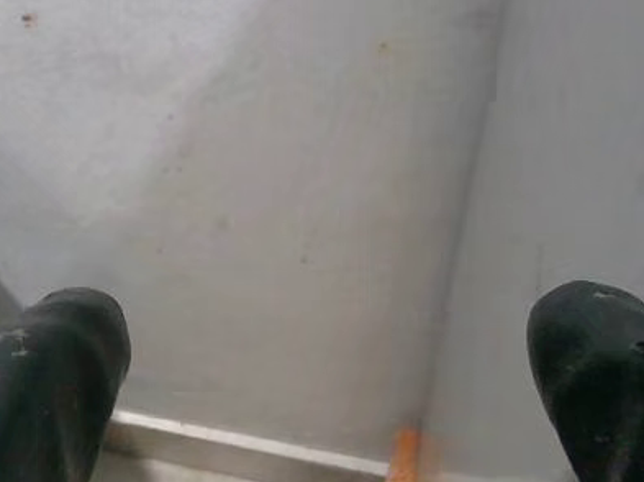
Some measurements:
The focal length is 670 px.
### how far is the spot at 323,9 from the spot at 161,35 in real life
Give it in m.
0.153 m.

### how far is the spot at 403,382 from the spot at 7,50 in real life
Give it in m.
0.570 m.

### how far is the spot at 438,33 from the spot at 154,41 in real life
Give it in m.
0.255 m.

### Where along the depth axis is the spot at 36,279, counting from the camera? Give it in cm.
81.7 cm.

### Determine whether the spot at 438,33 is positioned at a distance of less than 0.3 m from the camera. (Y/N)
N.

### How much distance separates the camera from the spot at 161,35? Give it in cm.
61.3 cm.

